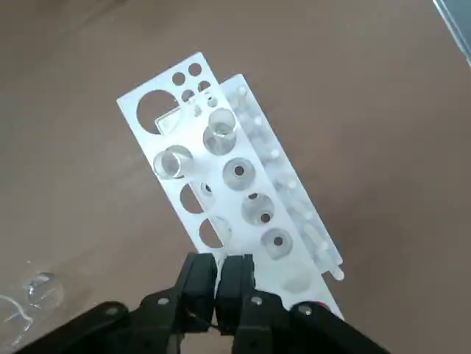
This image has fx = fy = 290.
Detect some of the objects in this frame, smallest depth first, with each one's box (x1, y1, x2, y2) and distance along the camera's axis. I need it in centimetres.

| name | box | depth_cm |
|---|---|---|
| clear plastic tube | [153, 145, 193, 179] | 19.7 |
| clear plastic tube | [203, 108, 237, 155] | 19.7 |

